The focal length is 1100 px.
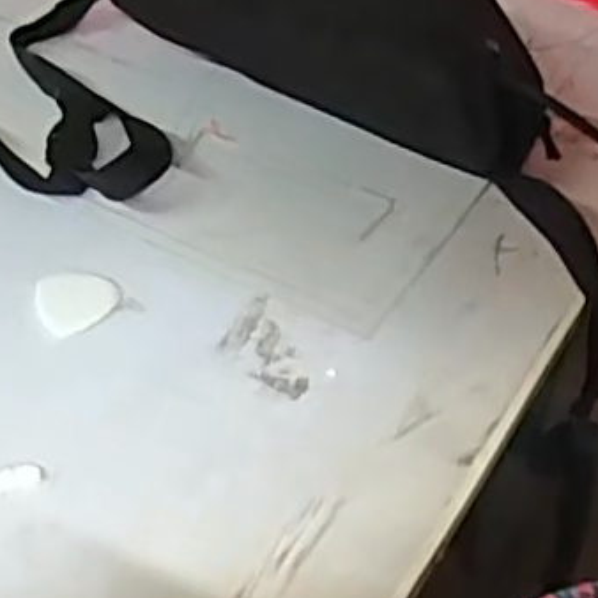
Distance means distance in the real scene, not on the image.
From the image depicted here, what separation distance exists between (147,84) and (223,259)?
0.548 ft

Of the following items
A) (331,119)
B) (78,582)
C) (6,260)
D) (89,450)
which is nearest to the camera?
(78,582)

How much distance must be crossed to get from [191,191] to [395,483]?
22.3cm

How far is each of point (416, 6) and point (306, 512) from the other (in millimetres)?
273

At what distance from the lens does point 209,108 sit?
2.176 feet

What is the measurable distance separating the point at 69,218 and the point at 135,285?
0.190 feet

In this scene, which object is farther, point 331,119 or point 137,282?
point 331,119

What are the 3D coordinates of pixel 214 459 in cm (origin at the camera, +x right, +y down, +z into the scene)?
(-3.7, 7.0, 47.7)

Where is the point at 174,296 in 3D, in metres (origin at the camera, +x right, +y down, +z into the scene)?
(-0.063, -0.001, 0.556)

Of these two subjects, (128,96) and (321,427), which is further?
(128,96)

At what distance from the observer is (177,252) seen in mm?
577

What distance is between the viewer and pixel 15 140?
0.63 m

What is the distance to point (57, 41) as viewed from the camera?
705 millimetres

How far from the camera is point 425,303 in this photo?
552 mm

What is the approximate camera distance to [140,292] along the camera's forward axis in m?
0.56

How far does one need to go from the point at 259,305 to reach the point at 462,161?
15.0cm

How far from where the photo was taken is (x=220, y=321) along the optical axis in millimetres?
541

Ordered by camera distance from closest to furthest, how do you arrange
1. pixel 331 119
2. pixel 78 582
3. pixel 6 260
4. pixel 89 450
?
pixel 78 582 → pixel 89 450 → pixel 6 260 → pixel 331 119

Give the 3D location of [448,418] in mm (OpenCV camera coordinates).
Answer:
(67, 54, 499)

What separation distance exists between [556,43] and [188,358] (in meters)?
0.34

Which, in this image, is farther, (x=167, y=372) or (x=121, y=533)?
(x=167, y=372)

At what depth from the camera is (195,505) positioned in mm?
460

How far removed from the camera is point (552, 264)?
0.57 m
